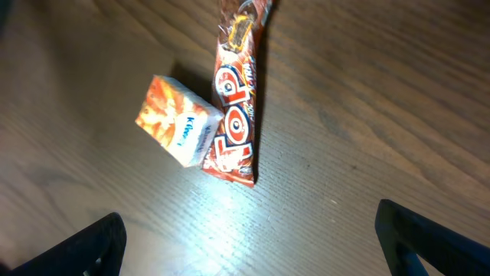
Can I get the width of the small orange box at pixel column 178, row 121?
73 millimeters
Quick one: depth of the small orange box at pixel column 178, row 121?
206 millimeters
